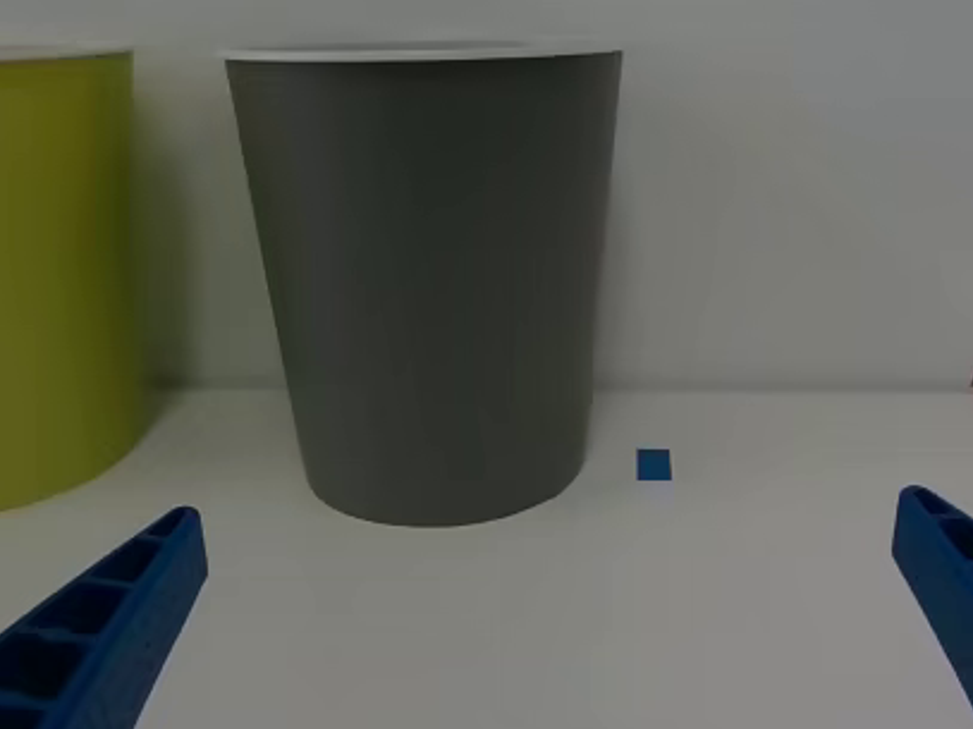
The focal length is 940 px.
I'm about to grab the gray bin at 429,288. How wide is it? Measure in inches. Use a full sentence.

The real-world width of the gray bin at 429,288 is close to 6.4 in.

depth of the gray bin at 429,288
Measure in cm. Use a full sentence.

The gray bin at 429,288 appears at a camera distance of 41.5 cm.

